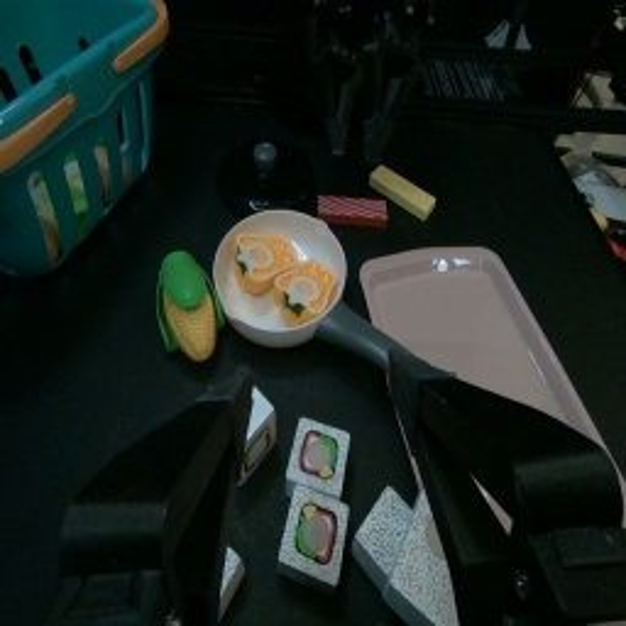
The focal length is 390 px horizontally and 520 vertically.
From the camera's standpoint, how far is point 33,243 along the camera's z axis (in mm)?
320

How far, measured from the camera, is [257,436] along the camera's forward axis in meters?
0.258

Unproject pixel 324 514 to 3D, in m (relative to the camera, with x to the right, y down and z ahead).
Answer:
(0.006, 0.094, 0.241)

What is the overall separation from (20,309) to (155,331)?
124mm

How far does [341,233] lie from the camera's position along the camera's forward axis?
406 mm

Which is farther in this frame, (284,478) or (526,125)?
(526,125)

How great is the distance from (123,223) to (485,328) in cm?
36.9

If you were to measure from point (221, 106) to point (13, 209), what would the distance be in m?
0.294

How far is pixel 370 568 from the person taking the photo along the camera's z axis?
0.234 m

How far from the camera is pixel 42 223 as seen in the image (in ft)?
1.066

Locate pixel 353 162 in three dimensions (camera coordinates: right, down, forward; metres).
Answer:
(0.048, -0.141, 0.469)

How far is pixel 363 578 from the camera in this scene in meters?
0.243

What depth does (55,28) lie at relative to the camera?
0.436 m

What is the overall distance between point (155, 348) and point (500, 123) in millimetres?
498

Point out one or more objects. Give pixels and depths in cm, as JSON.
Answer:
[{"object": "pale pan", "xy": [277, 265], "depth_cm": 35.3}, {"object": "corn cob", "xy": [182, 306], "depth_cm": 30.5}, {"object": "flat pale pink slab", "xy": [478, 331], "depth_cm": 34.8}]

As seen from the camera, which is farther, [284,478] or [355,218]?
[355,218]

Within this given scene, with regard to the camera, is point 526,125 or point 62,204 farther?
point 526,125

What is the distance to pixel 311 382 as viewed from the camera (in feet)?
1.037
